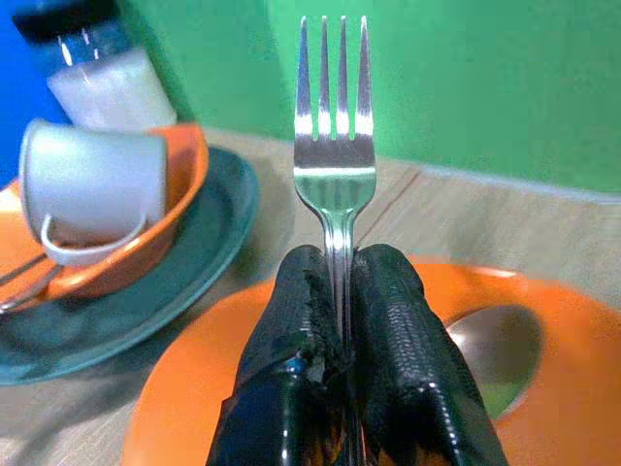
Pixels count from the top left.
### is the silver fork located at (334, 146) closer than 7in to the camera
Yes.

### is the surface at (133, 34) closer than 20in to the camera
Yes.

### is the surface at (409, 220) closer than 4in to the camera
No.

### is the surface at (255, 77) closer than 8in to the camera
No.

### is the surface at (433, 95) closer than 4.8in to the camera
No.

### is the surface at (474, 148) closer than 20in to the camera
Yes.

